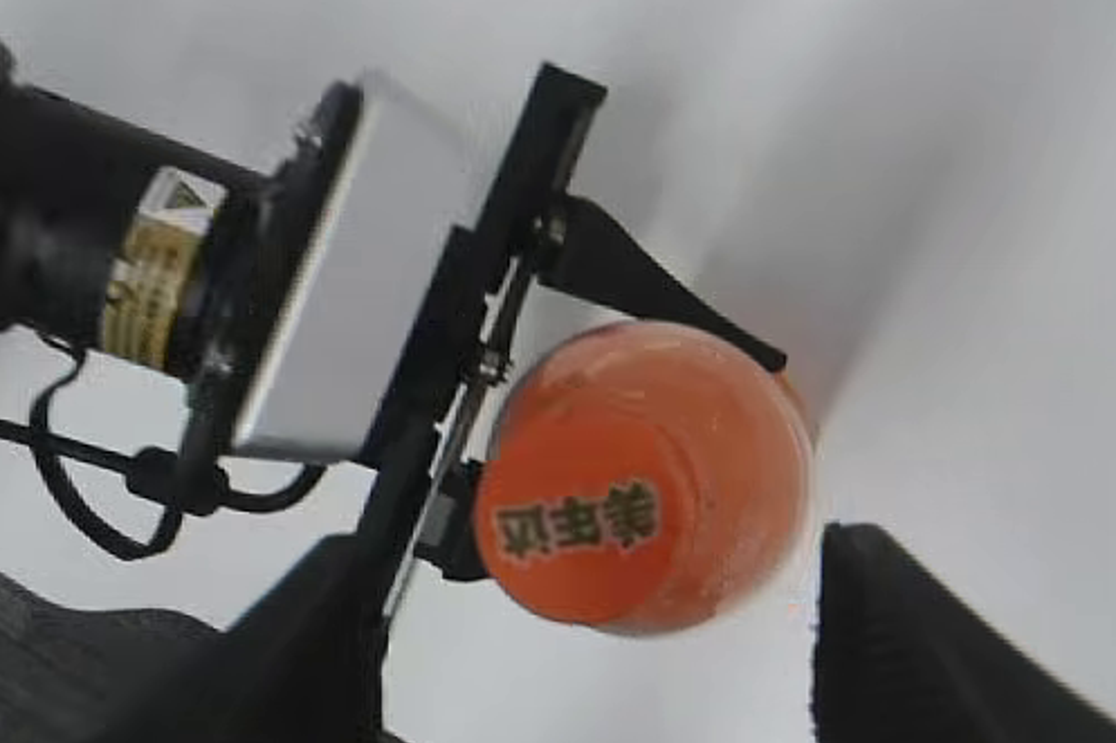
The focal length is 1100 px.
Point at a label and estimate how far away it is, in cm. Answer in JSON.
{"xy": [183, 200], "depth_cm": 25.1}
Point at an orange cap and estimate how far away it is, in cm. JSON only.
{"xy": [587, 508], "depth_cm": 14.3}
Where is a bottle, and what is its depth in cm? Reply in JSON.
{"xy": [650, 459], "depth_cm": 14.5}
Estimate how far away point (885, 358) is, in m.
0.367
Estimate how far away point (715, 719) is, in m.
0.380
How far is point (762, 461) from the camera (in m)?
0.179
